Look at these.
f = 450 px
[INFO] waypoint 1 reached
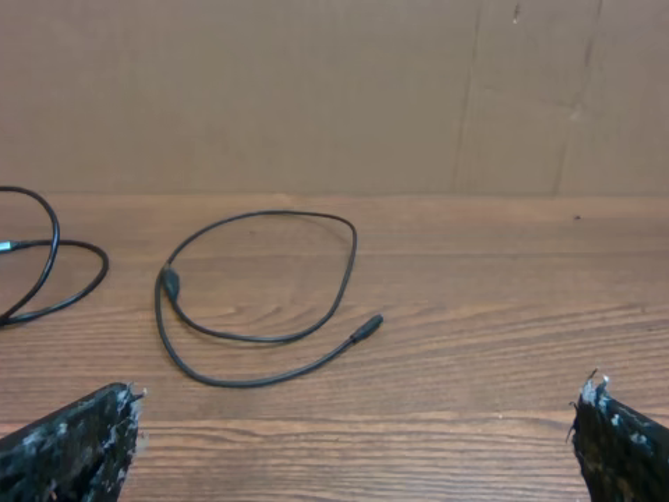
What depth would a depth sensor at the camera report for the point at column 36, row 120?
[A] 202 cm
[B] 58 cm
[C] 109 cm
B
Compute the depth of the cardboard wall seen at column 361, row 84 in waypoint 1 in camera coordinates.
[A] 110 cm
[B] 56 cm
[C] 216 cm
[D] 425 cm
B
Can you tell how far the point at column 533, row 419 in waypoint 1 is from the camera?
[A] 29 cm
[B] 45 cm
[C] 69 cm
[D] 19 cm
A
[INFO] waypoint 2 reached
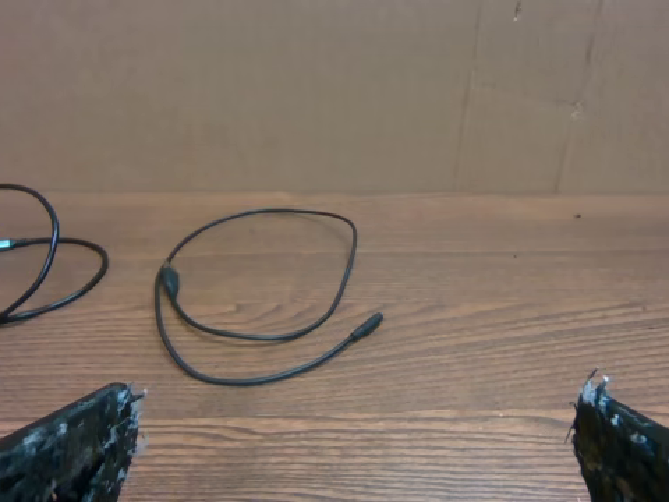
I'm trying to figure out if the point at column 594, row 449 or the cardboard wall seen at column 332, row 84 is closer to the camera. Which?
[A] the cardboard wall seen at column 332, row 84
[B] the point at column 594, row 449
B
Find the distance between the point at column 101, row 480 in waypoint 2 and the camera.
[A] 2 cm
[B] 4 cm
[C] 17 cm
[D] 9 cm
D
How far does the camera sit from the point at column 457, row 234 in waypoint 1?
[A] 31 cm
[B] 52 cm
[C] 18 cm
B
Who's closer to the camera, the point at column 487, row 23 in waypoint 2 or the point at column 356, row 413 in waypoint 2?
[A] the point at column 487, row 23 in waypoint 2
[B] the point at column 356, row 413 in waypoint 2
B
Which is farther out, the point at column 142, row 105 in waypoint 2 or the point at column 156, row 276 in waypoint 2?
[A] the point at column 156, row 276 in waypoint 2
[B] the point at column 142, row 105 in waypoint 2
B
